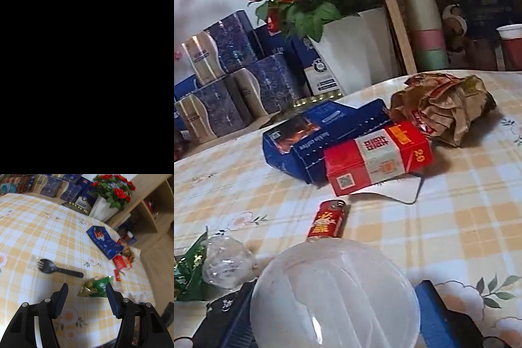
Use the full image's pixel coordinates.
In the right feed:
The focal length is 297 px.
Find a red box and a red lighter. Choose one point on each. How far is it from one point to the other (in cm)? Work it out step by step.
Red box: pixel (379, 158), depth ≈ 23.5 cm
Red lighter: pixel (328, 218), depth ≈ 23.6 cm
Offset in the image plane ≈ 6.3 cm
Depth offset = 23.6 - 23.5 = 0.1 cm
Straight-line distance = √(offset in the image plane² + depth offset²) = √(6.3² + 0.1²) = 6.3 cm
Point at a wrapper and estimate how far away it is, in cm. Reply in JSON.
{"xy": [177, 271], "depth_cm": 21.0}
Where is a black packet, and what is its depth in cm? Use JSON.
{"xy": [227, 310], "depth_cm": 9.4}
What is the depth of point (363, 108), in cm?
30.0
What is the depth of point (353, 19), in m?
0.46
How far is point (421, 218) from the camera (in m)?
0.22
